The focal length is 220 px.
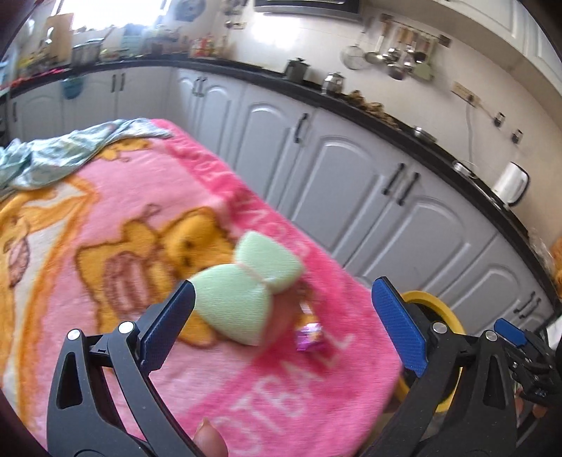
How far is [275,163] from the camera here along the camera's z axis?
3.039 ft

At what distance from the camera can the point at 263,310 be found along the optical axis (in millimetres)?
183

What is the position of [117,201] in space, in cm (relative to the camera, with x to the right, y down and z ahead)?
(-24.0, -3.2, 25.0)

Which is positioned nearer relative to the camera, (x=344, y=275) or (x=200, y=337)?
(x=200, y=337)

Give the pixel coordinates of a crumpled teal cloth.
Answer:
(70, 151)

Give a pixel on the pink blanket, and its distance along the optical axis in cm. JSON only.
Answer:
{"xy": [105, 218], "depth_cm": 22.2}

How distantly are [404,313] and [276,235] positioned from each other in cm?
24.1

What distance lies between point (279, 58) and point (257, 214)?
4.904 ft

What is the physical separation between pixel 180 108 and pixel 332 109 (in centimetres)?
112.4

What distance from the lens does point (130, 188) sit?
0.279m

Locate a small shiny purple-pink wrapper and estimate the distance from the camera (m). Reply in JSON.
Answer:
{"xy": [309, 338], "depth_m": 0.183}

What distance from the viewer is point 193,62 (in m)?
1.002

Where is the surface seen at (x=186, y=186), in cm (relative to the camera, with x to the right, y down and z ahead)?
(-15.5, -6.2, 32.9)

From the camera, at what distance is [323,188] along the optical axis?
82.8cm

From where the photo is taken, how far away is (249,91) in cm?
86.4

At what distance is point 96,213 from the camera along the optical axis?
0.722 ft

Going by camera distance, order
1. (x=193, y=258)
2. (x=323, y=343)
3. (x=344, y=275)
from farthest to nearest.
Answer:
(x=344, y=275), (x=193, y=258), (x=323, y=343)

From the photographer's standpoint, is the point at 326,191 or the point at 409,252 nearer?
the point at 409,252

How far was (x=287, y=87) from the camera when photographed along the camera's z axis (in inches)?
28.99

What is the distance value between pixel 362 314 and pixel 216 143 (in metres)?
1.145
